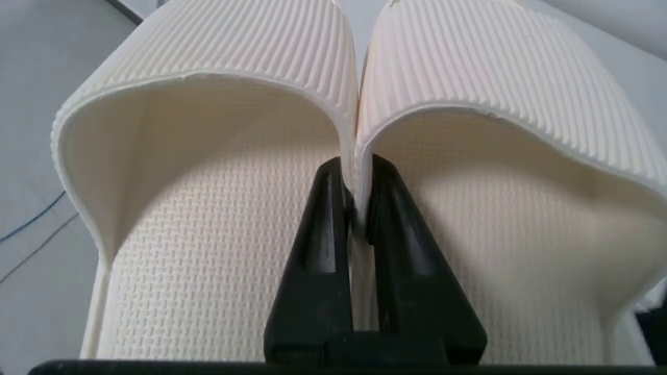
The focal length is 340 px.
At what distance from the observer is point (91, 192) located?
18.0 cm

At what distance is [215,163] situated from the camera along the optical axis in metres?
0.21

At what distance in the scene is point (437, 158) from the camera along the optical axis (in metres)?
0.19

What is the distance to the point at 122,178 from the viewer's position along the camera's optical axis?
0.647ft

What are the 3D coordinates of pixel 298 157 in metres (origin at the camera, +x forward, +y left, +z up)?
(0.208, 0.019, 0.018)

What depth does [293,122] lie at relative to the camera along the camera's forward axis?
20.7cm

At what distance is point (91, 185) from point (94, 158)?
0.054 feet

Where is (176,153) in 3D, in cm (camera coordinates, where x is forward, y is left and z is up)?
(20.8, 9.3, 2.0)

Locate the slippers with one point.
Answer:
(208, 259)

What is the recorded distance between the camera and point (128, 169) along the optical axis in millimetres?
199

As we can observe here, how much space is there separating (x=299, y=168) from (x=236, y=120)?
0.05 metres

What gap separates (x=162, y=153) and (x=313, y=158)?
0.09 m

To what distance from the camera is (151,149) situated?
0.682 ft

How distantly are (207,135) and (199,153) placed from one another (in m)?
0.01

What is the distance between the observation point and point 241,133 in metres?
0.21
